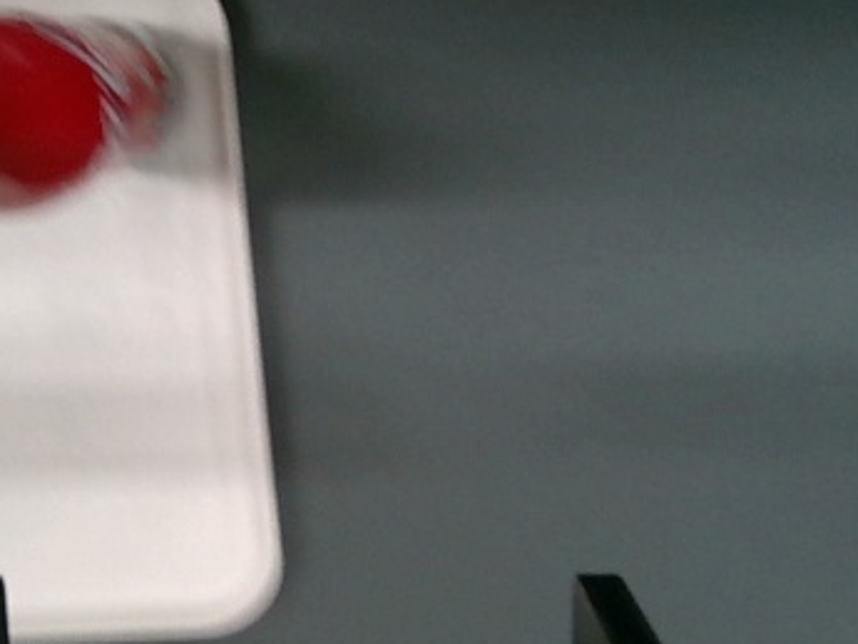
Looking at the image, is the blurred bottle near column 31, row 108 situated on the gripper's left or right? Left.
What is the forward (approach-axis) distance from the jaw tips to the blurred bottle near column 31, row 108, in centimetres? About 6.4 cm, forward only.
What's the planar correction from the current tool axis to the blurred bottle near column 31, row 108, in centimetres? It's 5.8 cm to the left and 8.0 cm up.
